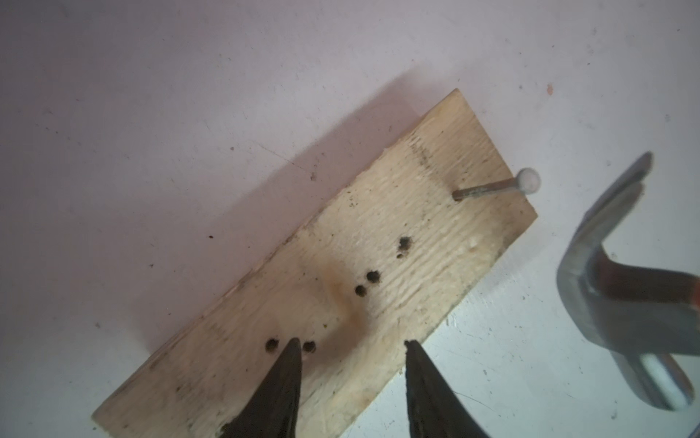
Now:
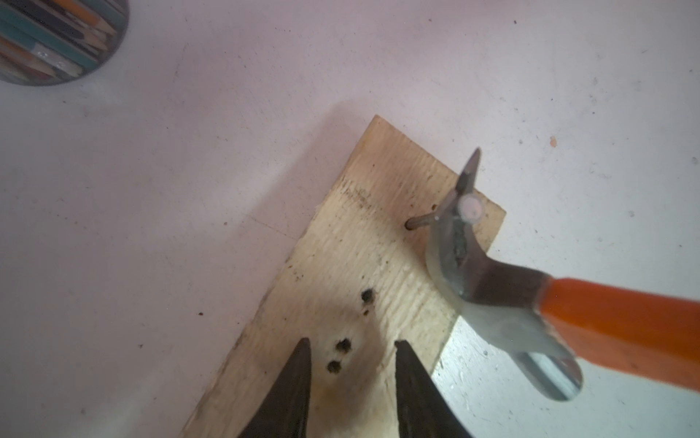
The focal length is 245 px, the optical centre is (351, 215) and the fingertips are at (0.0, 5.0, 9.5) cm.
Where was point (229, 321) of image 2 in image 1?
[239, 245]
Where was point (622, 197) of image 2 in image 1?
[604, 147]
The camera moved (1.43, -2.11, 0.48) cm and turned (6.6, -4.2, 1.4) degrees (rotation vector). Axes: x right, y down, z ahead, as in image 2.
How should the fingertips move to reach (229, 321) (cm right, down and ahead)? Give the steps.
Same point in image 1: (239, 245)
Lens distortion: small, but non-square pixels can throw off triangulation
Depth by eye ~ 13.2 cm
Right of the camera ~ -6.6 cm
Down from the camera ~ 5.4 cm
Offset = (right, down, depth) - fingertips = (-6.6, 5.4, 13.2) - (0.0, 5.0, 9.5) = (-6.6, 0.4, 3.7) cm
Is that point where the fingertips would close? no
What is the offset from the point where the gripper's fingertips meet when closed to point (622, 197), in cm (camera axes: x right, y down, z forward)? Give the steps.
Same point in image 1: (604, 147)
Lens distortion: small, but non-square pixels can throw off triangulation
Depth by eye ~ 17.6 cm
Right of the camera ~ 19.6 cm
Down from the camera ~ -1.2 cm
Offset = (right, down, depth) - fingertips = (19.6, -1.2, 17.6) - (0.0, 5.0, 9.5) = (19.6, -6.2, 8.1) cm
Is that point where the fingertips would close? no
